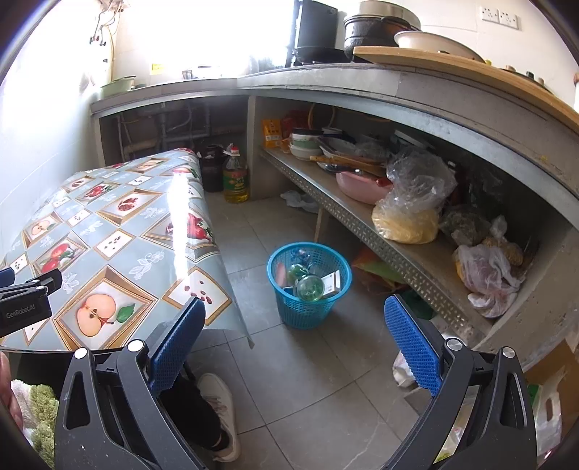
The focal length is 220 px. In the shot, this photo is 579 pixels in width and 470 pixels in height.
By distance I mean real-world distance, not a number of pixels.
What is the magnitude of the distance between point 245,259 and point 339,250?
45.5 cm

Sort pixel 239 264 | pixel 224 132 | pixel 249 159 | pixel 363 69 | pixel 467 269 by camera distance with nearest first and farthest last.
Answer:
pixel 363 69 < pixel 467 269 < pixel 239 264 < pixel 249 159 < pixel 224 132

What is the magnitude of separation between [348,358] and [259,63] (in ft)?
6.134

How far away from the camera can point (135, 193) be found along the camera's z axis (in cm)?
42.5

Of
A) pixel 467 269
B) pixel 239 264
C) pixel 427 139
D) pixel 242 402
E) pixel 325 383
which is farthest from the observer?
pixel 239 264

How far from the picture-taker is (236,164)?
4.042 ft

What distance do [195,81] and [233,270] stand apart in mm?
1106

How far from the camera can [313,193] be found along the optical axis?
80.8cm

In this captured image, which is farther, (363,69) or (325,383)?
(325,383)

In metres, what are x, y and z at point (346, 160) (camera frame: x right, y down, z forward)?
(0.170, -0.262, 0.712)

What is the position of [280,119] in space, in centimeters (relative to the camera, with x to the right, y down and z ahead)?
(-9.1, -67.5, 114.5)

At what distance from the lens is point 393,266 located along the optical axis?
1.774ft

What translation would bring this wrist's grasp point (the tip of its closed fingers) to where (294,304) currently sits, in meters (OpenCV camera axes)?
(-0.006, 0.144, 0.458)

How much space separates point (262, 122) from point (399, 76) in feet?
3.160

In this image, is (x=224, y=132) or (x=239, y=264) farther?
(x=224, y=132)

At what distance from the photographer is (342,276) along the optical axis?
677mm

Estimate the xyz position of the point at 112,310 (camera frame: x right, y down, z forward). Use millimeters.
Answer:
(-220, 87, 187)

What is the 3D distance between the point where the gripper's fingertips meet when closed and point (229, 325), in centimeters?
12.6

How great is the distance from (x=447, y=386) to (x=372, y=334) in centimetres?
76.4

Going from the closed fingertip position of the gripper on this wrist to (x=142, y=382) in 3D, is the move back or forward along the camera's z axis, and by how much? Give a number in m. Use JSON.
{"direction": "back", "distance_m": 0.084}

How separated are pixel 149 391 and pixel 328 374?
0.676m

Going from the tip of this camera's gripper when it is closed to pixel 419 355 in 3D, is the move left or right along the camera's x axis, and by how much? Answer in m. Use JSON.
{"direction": "right", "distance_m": 0.048}

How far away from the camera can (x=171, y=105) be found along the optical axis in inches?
41.99

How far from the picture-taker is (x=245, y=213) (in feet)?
4.176

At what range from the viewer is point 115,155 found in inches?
45.55

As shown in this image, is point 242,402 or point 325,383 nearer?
point 242,402

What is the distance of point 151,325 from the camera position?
184mm
